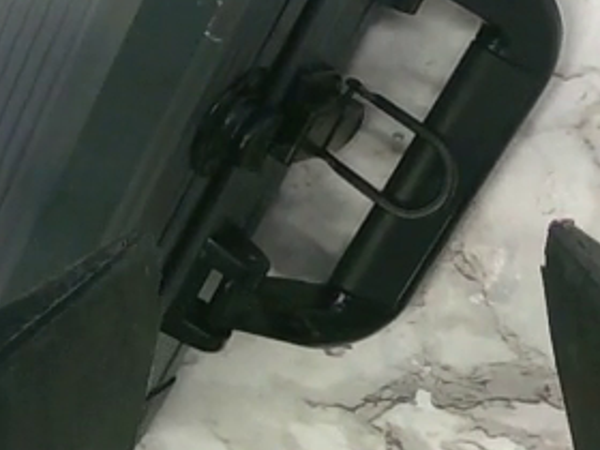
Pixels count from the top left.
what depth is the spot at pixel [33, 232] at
21.4 cm.

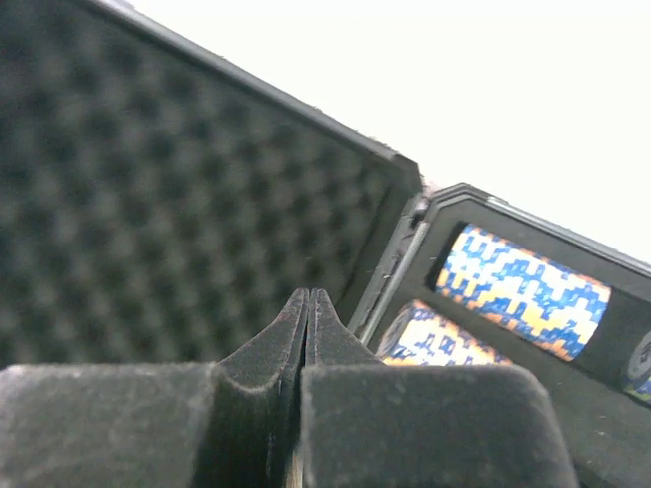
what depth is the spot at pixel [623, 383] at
17.6 cm.

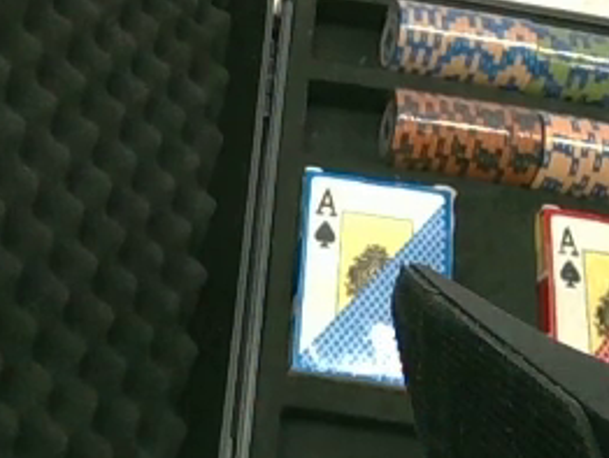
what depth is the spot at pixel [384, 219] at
40.5 cm.

